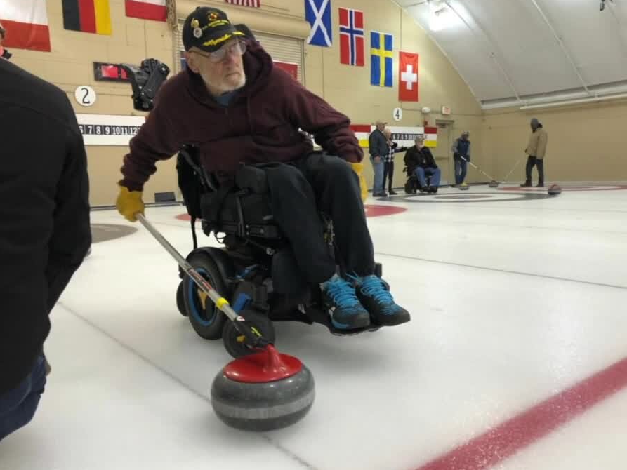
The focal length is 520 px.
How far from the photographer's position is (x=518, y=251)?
8.77 feet

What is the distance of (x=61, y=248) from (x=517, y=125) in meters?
3.54

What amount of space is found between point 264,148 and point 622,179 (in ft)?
30.5

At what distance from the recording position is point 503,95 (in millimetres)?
5909

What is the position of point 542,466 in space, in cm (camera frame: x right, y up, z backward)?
(35, -35, -78)

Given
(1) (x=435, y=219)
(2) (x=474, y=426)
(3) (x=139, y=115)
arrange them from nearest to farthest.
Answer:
(2) (x=474, y=426), (1) (x=435, y=219), (3) (x=139, y=115)

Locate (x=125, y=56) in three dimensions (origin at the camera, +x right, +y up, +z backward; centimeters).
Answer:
(-273, 259, -756)

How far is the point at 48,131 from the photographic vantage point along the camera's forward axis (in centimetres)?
62

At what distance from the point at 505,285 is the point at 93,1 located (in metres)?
7.36

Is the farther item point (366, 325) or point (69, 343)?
point (69, 343)

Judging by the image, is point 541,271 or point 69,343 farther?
point 541,271

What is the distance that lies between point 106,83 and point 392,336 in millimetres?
7162

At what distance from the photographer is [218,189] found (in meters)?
1.47

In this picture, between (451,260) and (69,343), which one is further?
(451,260)

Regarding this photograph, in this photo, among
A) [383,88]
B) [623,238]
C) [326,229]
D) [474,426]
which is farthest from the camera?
[383,88]

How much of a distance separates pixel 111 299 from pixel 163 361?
751 mm

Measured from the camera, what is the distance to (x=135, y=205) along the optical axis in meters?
1.60

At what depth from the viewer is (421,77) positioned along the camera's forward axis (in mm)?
10144

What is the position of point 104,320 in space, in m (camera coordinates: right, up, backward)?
(-0.68, -0.28, -1.70)

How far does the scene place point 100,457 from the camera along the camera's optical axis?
0.88 metres

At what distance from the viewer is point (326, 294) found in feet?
4.26

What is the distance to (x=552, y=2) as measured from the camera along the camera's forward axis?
4180 millimetres

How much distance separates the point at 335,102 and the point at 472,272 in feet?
26.2
